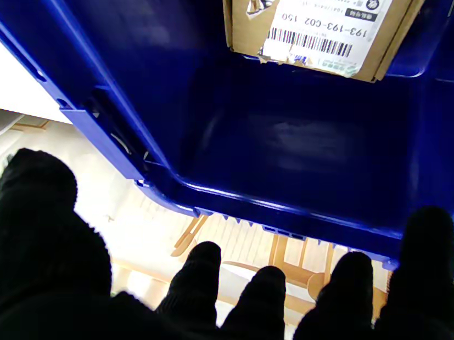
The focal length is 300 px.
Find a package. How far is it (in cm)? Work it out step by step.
Location: (319, 6)
Endpoints: (224, 13), (416, 13)
Size in the image = 416 - 224 = 192 px
Actual size ≈ 11.3 cm
Depth = focal length × actual size / size in the image = 300 × 11.3 / 192 = 17.7 cm
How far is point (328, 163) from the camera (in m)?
0.205
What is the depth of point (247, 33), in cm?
20.3
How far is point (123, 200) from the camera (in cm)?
51.4
